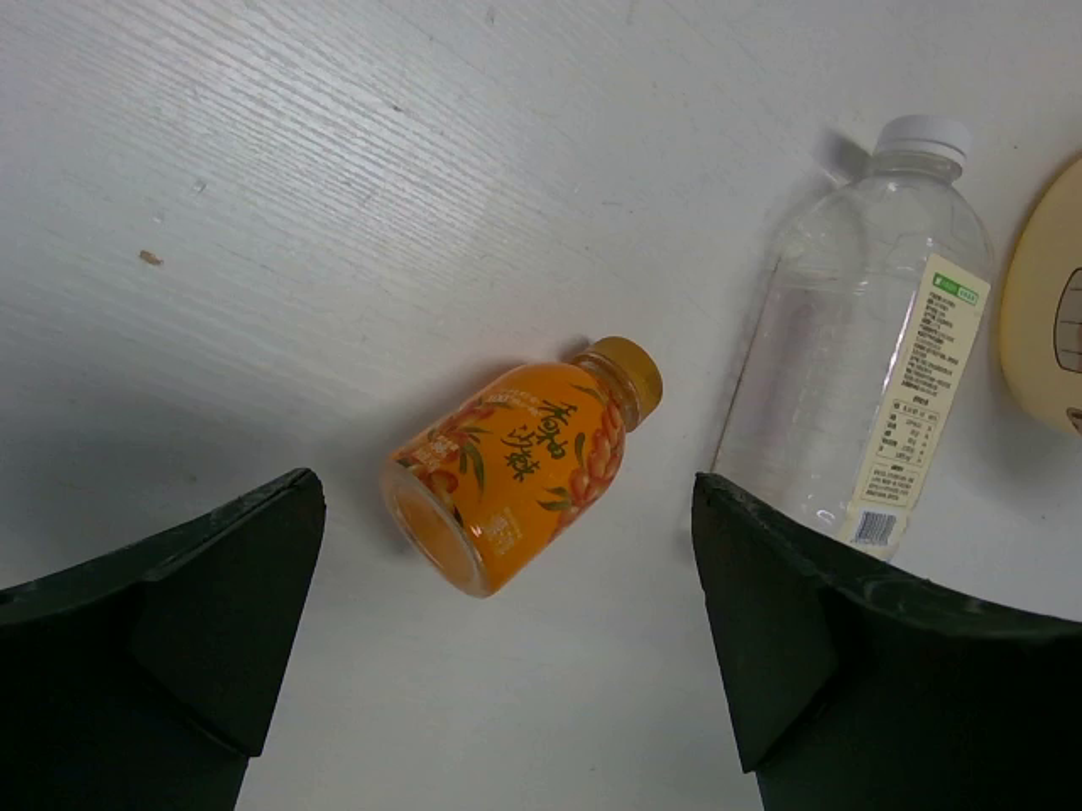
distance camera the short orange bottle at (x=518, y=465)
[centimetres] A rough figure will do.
Maybe 23 centimetres.
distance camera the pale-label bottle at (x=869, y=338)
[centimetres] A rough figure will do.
Maybe 29 centimetres.
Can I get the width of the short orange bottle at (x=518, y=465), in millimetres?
About 59 millimetres across.
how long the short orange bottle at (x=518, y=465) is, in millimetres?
123 millimetres.
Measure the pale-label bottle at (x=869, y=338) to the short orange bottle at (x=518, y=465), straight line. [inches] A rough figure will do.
Best guess: 7 inches.
